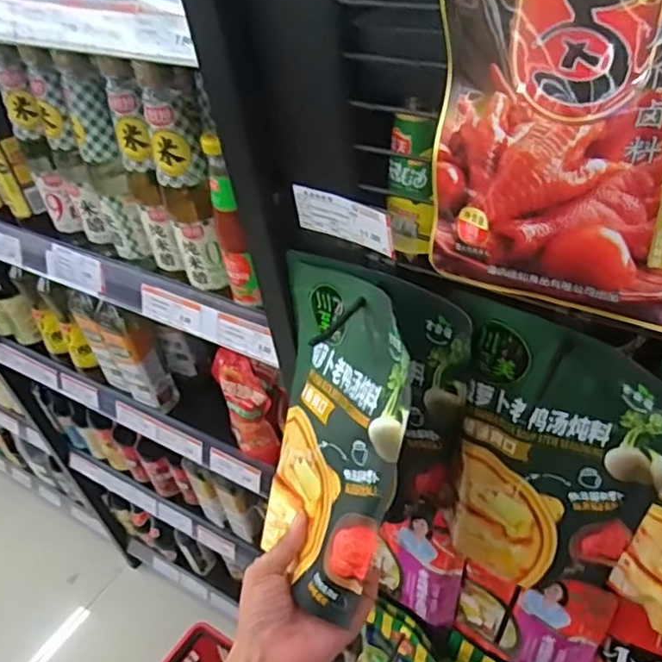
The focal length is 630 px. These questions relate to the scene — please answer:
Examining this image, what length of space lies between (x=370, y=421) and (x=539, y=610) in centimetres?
34.8

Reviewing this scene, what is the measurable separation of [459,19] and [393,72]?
143mm

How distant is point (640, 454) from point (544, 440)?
0.068 meters

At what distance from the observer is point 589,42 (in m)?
0.267

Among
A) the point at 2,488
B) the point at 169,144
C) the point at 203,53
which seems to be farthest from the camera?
the point at 2,488

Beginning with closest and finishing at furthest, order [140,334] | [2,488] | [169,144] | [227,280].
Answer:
1. [169,144]
2. [227,280]
3. [140,334]
4. [2,488]

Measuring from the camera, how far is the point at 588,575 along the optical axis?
53.2 centimetres

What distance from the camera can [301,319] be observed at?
0.556m

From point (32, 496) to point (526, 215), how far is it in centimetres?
180.2

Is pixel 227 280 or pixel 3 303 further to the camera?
pixel 3 303

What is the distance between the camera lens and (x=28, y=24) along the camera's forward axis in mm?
545

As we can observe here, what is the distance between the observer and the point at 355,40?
15.66 inches

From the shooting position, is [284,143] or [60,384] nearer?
[284,143]

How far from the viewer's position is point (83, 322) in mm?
942

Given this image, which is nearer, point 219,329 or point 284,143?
point 284,143

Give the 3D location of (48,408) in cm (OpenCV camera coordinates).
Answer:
(-57.4, 15.9, 130.6)

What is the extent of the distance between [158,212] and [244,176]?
0.203m

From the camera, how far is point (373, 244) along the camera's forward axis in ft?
1.562

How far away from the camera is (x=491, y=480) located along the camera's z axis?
20.00 inches

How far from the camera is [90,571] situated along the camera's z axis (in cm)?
165.1

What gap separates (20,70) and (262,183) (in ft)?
1.186

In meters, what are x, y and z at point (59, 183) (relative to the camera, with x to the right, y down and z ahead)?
(-0.315, -0.171, 0.757)

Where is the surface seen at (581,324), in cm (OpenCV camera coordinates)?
(16.9, -0.4, 41.7)
